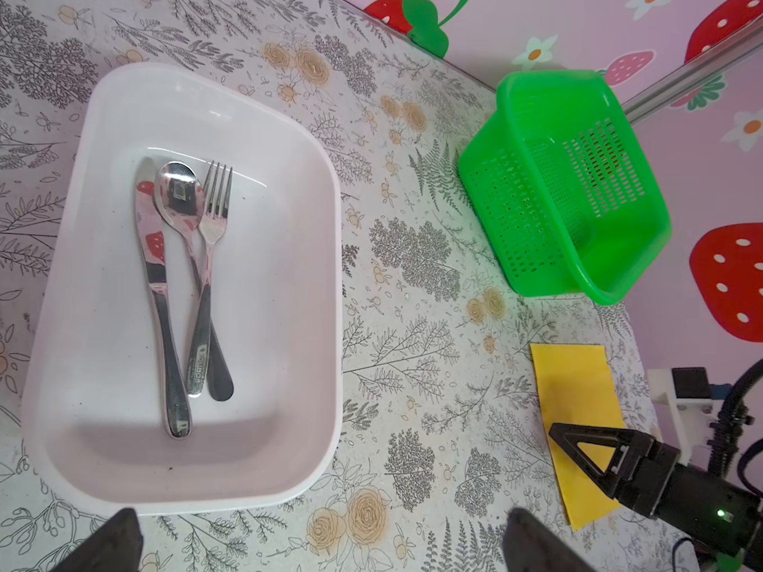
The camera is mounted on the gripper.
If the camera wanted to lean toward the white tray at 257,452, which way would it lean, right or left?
left
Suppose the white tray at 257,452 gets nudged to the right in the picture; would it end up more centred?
yes
